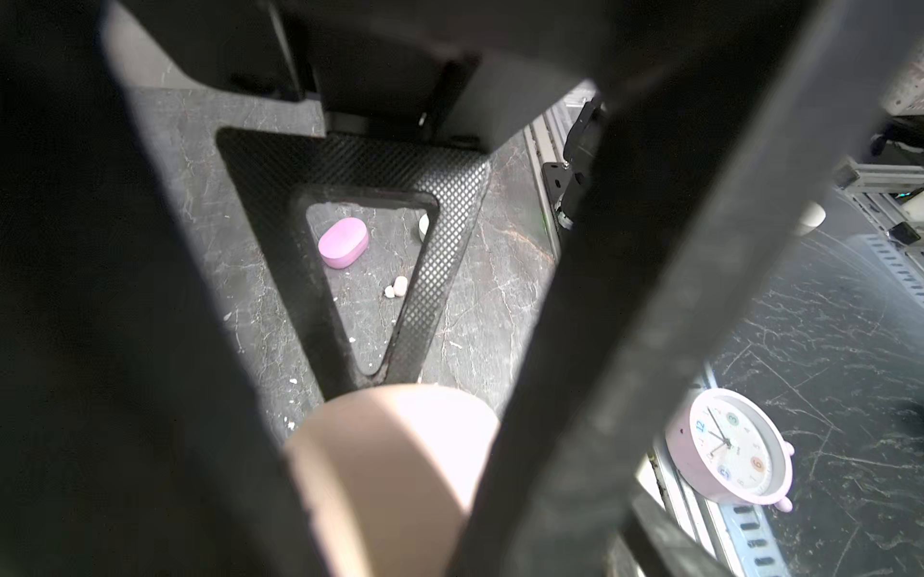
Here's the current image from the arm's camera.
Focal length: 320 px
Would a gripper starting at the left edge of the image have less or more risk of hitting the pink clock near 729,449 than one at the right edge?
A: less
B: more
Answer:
A
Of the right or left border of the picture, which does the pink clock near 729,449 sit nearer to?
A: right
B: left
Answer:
A
